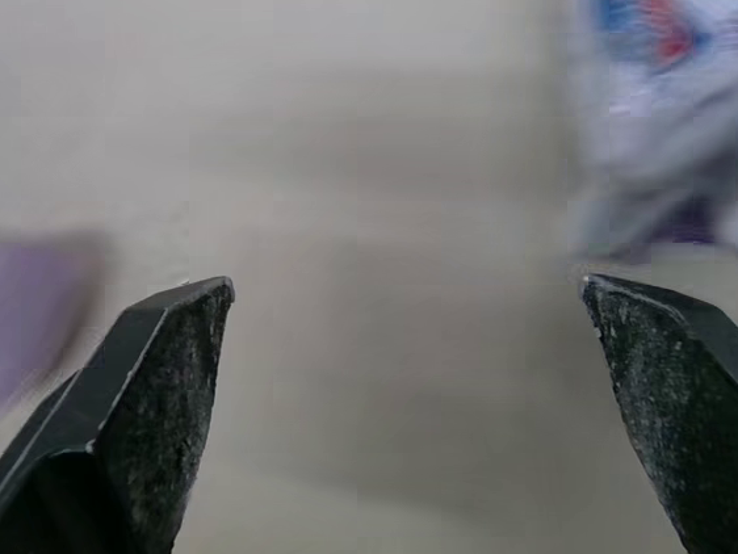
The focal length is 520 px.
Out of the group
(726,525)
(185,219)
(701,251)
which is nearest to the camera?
(726,525)

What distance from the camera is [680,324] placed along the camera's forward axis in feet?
0.234

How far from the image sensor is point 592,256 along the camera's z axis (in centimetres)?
12.5

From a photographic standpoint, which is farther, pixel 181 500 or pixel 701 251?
pixel 701 251

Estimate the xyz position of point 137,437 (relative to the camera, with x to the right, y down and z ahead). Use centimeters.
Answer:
(-2.8, 1.9, 6.1)

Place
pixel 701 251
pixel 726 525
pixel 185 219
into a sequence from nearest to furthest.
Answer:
1. pixel 726 525
2. pixel 701 251
3. pixel 185 219

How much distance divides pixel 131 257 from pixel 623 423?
134mm

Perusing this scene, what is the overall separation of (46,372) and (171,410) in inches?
3.41

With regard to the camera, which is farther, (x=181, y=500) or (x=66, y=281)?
(x=66, y=281)

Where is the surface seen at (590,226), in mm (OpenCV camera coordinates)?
(56, -13, 130)

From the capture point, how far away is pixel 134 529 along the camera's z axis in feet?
0.198

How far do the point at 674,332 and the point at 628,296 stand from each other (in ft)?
0.045

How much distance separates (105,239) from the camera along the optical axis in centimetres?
15.7

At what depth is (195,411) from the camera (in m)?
0.080

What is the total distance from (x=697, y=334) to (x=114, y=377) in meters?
0.075

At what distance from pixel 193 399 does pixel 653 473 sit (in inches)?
2.81

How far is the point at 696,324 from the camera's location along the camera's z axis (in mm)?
71

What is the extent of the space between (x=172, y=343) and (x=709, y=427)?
73mm

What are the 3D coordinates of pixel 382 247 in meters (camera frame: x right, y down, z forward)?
(0.004, -0.008, 0.139)

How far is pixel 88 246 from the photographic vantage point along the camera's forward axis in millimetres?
156

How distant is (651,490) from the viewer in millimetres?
85

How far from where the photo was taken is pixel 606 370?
0.100 metres

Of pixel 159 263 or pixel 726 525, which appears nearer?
pixel 726 525
